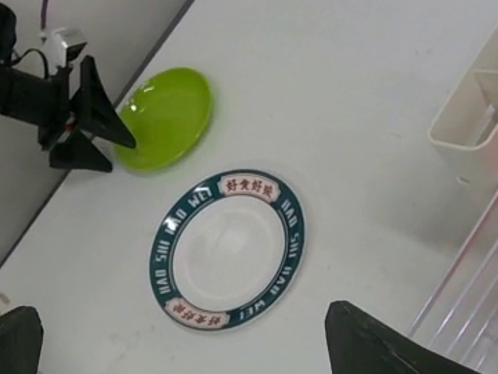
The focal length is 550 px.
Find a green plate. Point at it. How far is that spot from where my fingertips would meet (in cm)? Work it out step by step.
Where the fingertips would meet: at (182, 314), depth ≈ 14.9 cm
Green plate: at (166, 115), depth ≈ 70.9 cm
Forward = object depth − fingertip depth = 70.9 − 14.9 = 56.0 cm
Right of the fingertips ≈ -4.0 cm
Down from the fingertips ≈ -18.5 cm
Straight-line distance = √(forward² + right² + down²) = √(56.0² + (-4.0)² + (-18.5)²) = 59.1 cm
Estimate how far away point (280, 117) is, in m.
0.616
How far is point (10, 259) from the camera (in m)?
0.758
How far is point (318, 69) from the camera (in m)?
0.615
